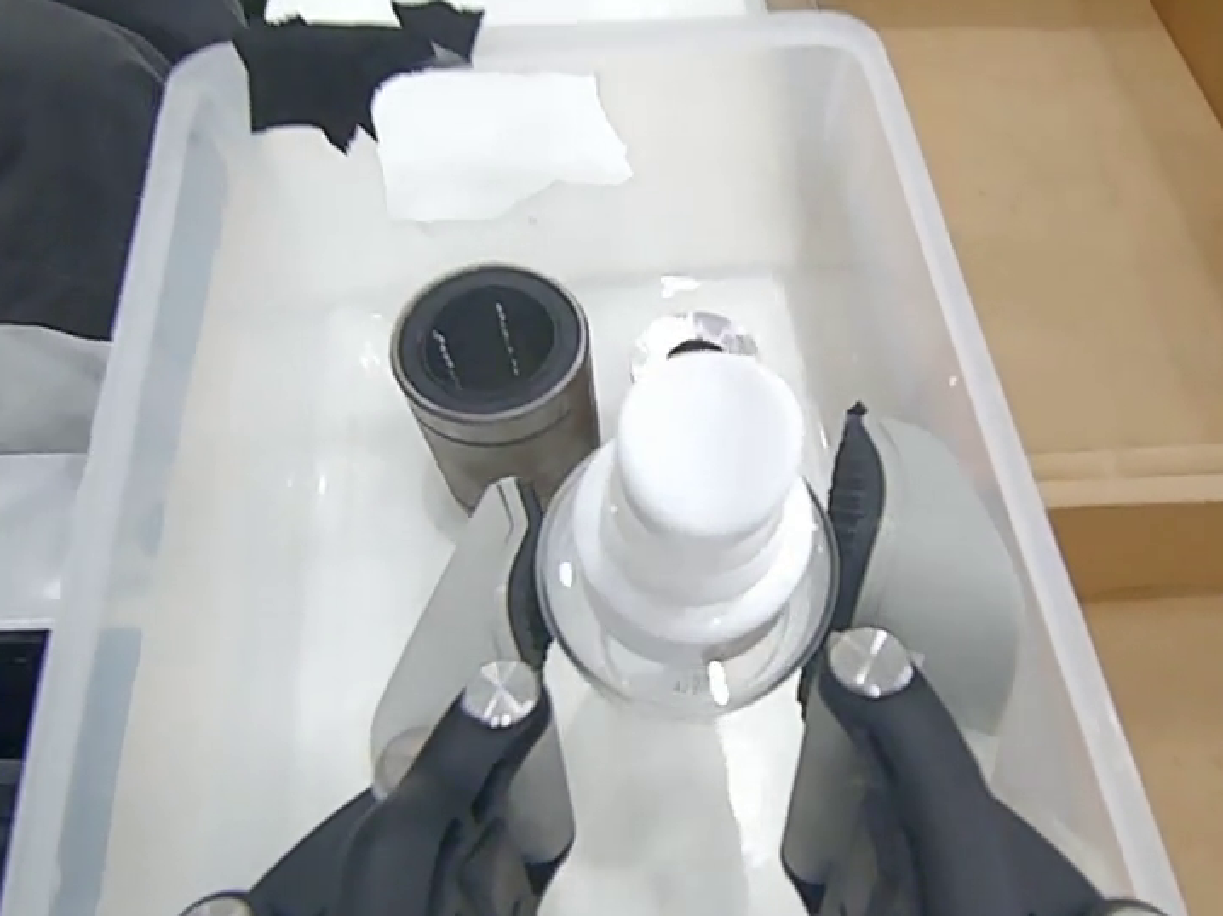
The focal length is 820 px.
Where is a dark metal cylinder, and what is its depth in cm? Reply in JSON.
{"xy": [494, 346], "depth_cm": 23.9}
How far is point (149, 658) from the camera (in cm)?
17.2
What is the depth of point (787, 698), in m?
0.247
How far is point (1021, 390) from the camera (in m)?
0.298
